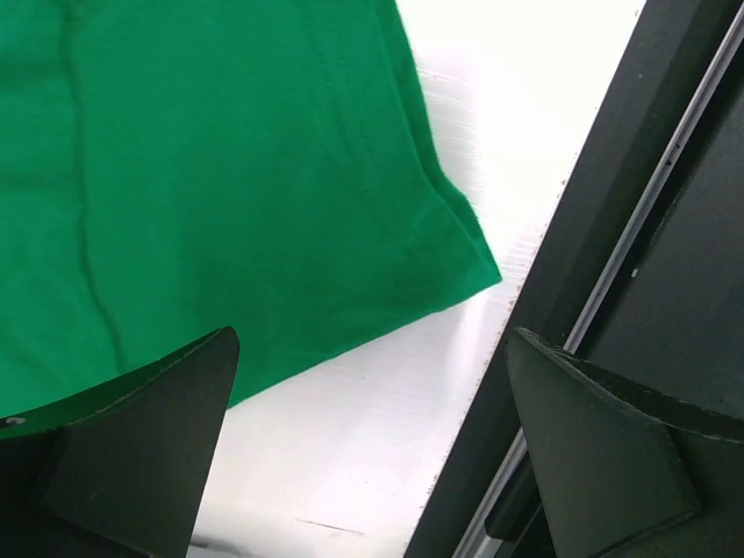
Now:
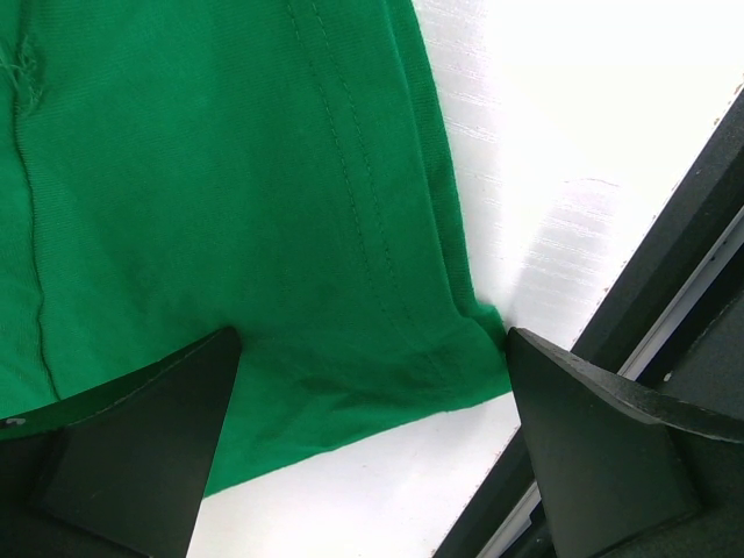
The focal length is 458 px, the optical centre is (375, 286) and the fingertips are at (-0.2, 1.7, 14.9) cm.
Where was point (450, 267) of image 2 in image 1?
[418, 143]
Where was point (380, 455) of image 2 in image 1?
[380, 362]
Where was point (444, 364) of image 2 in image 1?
[425, 259]
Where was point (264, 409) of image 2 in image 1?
[272, 314]
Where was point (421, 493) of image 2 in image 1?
[419, 407]
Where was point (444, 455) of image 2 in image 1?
[437, 361]
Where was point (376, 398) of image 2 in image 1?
[370, 299]
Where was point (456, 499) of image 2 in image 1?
[451, 415]
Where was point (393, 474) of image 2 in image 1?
[393, 384]
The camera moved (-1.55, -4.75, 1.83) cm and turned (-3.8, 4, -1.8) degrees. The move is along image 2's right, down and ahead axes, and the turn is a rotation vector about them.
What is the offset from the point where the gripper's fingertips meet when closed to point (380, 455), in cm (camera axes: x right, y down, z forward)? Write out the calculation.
In image 1: (380, 362)
Lens distortion: small
With the camera's turn undone = (380, 362) rotated by (3.8, -4, 1.8) degrees = (346, 331)
Parallax in y = 331 - 455 = -124 px
Pixels from centre = 331 - 286 = 45 px
Depth = (focal length * move down - pixels from centre * move ahead) / parallax = (458 * (-4.75) - 45 * 1.83) / (-124) = (-2175.5 - 82.35) / (-124) = -2257.85 / (-124) = 18.2 cm
Right of the camera = (x - centre x) * depth / focal length = (380 - 375) * 18.2 / 458 = 0.2 cm
Down from the camera = (y - centre y) * depth / focal length = (455 - 286) * 18.2 / 458 = 6.7 cm
From the fingertips = (right, down, depth) - fingertips = (0.2, 6.7, 18.2) - (-0.2, 1.7, 14.9) = (0.4, 5.0, 3.3) cm
If I closed now, would that point be between the fingertips? no
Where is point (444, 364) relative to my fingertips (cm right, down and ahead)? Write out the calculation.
In image 1: (425, 259)
Lens distortion: small
With the camera's turn undone = (425, 259) rotated by (3.8, -4, 1.8) degrees = (394, 230)
Parallax in y = 230 - 364 = -134 px
Pixels from centre = 230 - 286 = -56 px
Depth = (focal length * move down - pixels from centre * move ahead) / parallax = (458 * (-4.75) - (-56) * 1.83) / (-134) = (-2175.5 - (-102.48)) / (-134) = -2073.02 / (-134) = 15.5 cm
Right of the camera = (x - centre x) * depth / focal length = (444 - 375) * 15.5 / 458 = 2.3 cm
Down from the camera = (y - centre y) * depth / focal length = (364 - 286) * 15.5 / 458 = 2.6 cm
From the fingertips = (right, down, depth) - fingertips = (2.3, 2.6, 15.5) - (-0.2, 1.7, 14.9) = (2.5, 0.9, 0.6) cm
If I closed now, would that point be between the fingertips? maybe
